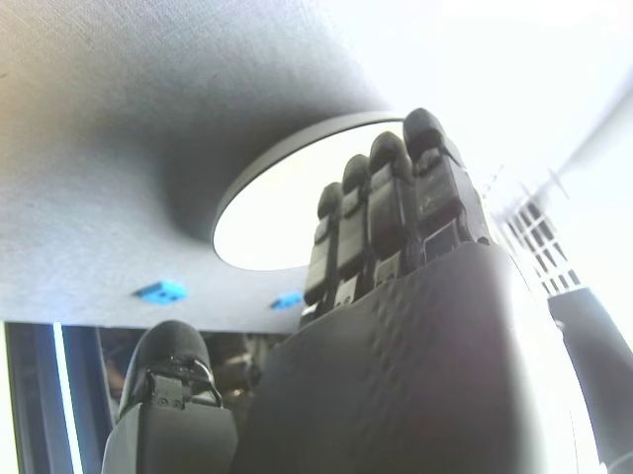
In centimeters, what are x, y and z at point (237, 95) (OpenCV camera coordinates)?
(-4.8, -7.4, 15.4)

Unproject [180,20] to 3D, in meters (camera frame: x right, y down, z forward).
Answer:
(-0.057, -0.084, 0.116)

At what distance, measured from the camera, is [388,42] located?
0.161 metres

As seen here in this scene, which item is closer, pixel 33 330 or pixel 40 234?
pixel 40 234

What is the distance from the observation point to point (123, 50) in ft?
0.382

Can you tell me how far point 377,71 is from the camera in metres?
0.175

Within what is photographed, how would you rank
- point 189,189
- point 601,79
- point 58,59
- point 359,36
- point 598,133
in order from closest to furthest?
1. point 58,59
2. point 359,36
3. point 189,189
4. point 601,79
5. point 598,133

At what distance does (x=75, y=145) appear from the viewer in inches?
5.60

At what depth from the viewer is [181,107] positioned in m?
0.148

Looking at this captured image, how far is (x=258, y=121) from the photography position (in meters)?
0.173

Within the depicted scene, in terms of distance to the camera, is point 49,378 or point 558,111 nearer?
point 558,111

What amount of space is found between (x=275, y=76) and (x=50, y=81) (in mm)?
86

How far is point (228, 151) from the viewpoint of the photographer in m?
0.184

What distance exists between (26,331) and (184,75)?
0.562m

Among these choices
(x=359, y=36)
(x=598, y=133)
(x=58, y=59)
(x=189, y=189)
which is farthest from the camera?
(x=598, y=133)

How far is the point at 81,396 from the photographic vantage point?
0.510 meters

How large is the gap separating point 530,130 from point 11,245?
1.351 feet

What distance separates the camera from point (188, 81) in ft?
0.452

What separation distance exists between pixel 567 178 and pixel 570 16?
0.343m

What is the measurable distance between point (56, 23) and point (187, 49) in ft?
0.134

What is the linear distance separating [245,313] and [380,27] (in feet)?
1.548

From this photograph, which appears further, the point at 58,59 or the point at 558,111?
the point at 558,111

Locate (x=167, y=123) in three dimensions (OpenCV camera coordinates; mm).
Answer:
(-80, -60, 152)
